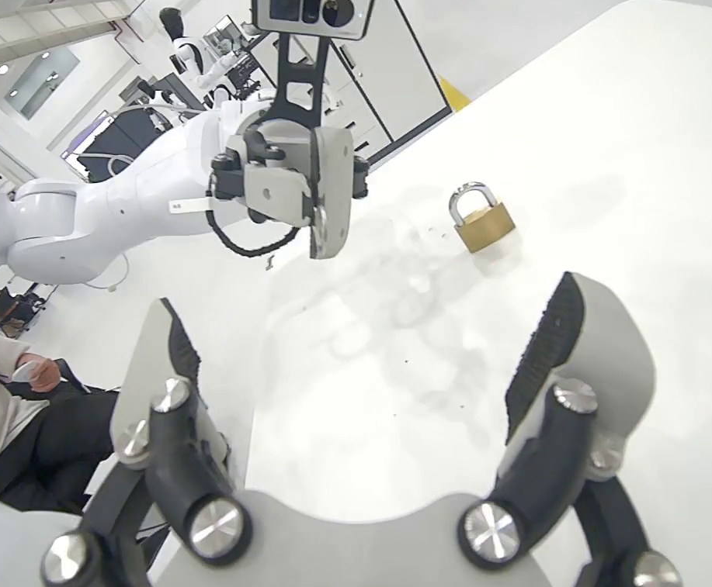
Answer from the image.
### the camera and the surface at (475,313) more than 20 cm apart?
Yes.

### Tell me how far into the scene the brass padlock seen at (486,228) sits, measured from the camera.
33.0 cm.

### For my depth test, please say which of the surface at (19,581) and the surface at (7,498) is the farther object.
The surface at (7,498).

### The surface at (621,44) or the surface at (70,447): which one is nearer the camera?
The surface at (621,44).

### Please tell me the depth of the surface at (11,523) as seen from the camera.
29.0 cm.

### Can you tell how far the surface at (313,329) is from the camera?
42.1 cm.

